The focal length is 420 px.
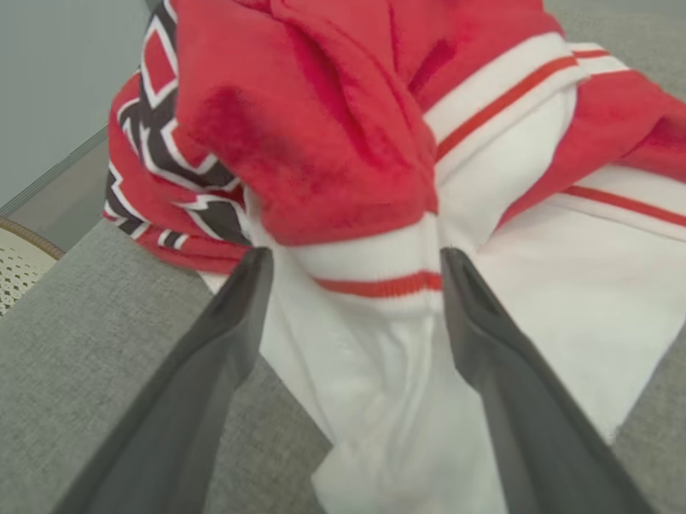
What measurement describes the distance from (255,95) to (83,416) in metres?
0.111

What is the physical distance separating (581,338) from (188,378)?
3.71 inches

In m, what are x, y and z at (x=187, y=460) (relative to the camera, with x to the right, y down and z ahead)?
(-0.023, 0.030, 0.062)

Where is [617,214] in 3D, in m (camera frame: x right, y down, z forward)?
(0.083, -0.013, 0.125)

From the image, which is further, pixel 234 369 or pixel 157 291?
pixel 157 291

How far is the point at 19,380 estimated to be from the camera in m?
0.137

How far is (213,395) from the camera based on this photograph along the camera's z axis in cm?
7.0

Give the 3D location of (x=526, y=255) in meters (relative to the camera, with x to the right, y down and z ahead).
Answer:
(0.055, -0.001, 0.124)

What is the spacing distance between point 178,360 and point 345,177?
42 mm

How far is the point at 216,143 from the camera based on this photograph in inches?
3.25

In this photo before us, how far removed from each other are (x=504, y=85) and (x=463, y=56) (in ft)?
0.043

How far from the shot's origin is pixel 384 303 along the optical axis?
0.257 ft

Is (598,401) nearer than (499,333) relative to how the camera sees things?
No

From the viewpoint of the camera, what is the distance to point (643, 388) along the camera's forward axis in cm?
10.4

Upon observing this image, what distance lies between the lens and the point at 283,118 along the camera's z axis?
7.5 cm

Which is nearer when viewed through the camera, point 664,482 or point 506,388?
point 506,388

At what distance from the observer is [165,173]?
10.2 centimetres

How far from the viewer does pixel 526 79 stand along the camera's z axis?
106 millimetres

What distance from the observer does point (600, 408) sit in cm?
10.0

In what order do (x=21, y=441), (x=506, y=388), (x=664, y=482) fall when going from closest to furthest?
(x=506, y=388) < (x=664, y=482) < (x=21, y=441)

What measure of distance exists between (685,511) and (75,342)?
17.7 centimetres

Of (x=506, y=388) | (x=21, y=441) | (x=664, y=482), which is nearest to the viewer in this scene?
(x=506, y=388)

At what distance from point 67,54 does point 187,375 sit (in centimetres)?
65.3
